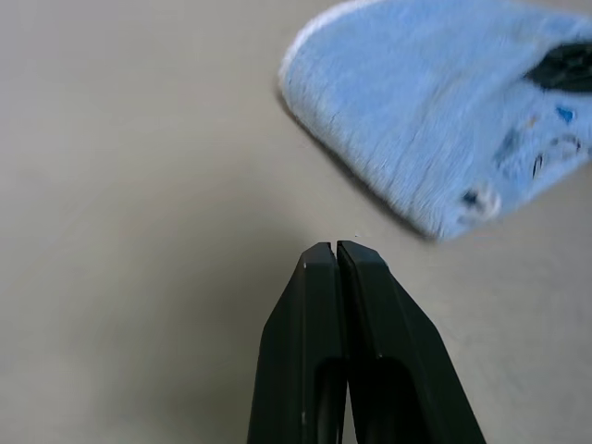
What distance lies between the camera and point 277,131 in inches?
6.25

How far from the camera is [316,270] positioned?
75 mm

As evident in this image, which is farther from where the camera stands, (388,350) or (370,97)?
(370,97)

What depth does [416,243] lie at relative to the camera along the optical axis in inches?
5.38

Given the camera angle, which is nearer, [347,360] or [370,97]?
[347,360]

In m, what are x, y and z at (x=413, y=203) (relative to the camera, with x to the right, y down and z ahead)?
(0.044, -0.008, 0.136)

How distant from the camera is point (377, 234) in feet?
0.45

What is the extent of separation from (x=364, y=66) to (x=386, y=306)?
12.9cm

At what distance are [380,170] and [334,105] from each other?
0.115ft

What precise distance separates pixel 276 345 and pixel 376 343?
0.02m

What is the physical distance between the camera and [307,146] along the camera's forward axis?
0.16 meters

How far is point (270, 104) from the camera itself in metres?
0.17

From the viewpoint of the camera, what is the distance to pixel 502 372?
0.395ft

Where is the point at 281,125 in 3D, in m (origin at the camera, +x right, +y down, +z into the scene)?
(-0.006, -0.043, 0.161)

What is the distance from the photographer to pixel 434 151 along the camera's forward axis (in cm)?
14.3

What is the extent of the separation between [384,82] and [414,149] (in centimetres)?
3.7

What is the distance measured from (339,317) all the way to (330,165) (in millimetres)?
97

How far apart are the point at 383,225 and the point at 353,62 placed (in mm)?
77

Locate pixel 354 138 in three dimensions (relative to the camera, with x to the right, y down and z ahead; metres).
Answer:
(0.024, -0.034, 0.146)

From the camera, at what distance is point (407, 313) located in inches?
2.64
